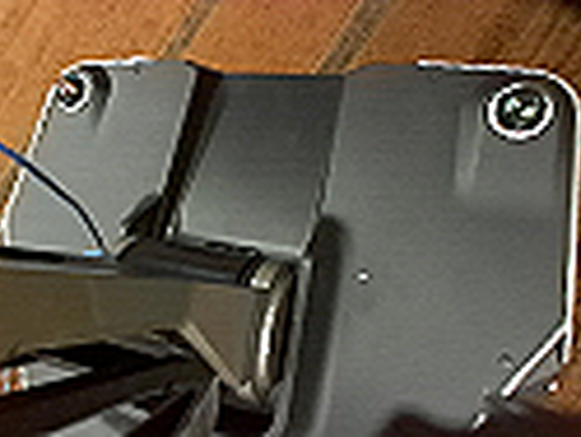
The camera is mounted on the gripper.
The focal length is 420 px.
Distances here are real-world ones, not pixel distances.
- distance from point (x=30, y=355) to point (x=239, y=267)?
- 7 inches.
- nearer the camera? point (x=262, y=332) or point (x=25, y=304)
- Point (x=25, y=304).
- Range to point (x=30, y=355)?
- 8 inches.
